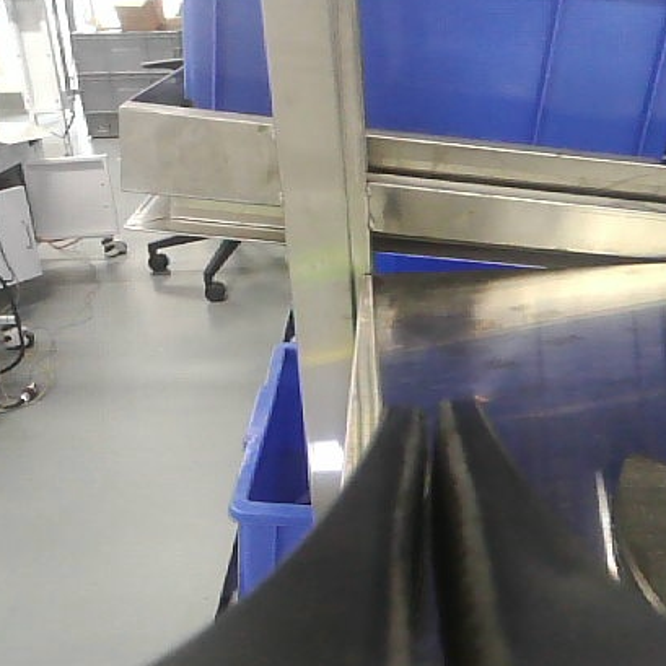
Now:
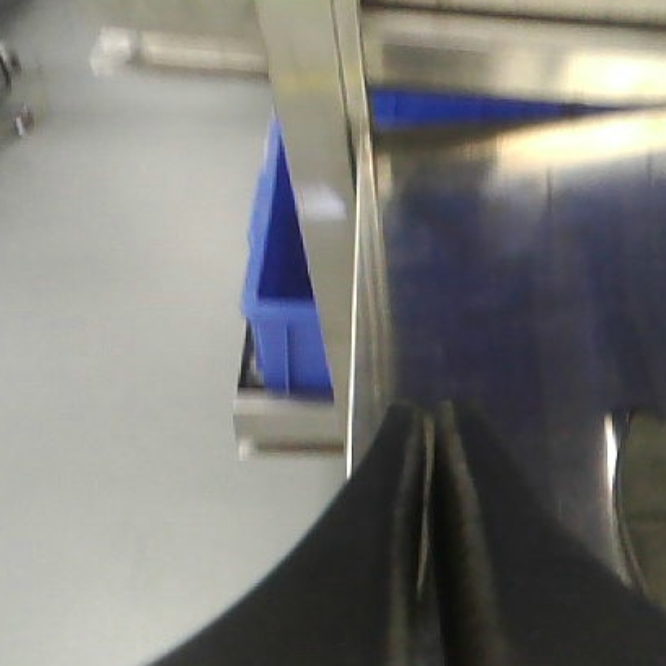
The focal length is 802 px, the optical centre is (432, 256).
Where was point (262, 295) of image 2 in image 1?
[254, 498]
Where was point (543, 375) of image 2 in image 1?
[535, 435]
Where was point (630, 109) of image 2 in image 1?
[609, 265]
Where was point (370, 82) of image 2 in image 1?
[374, 233]
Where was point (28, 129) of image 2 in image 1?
[33, 399]
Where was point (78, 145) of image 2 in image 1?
[80, 412]
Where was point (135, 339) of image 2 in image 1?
[107, 605]
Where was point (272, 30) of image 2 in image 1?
[289, 178]
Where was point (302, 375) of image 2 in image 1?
hidden
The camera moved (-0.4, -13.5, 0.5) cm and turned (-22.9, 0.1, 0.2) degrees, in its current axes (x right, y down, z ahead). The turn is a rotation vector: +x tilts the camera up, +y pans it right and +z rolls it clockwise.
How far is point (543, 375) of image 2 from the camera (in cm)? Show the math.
Match in image 1: (535, 435)
Lens distortion: small
Corrected for the turn = (535, 435) rotated by (22.9, -0.1, -0.2) degrees = (533, 110)
Shift in y = 110 - 375 = -265 px
Pixels from centre = 110 - 256 = -146 px
Depth = (focal length · move down - pixels from centre · move ahead) / shift = (802 · (-13.5) - (-146) · 0.5) / (-265) = (-10827 - (-73)) / (-265) = -10754 / (-265) = 40.6 cm
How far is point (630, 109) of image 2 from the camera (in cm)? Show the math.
Match in image 1: (609, 265)
Lens distortion: small
Corrected for the turn = (609, 265) rotated by (22.9, -0.1, -0.2) degrees = (621, -73)
Shift in y = -73 - 109 = -182 px
Pixels from centre = -73 - 256 = -329 px
Depth = (focal length · move down - pixels from centre · move ahead) / shift = (802 · (-13.5) - (-329) · 0.5) / (-182) = (-10827 - (-164.5)) / (-182) = -10662.5 / (-182) = 58.6 cm
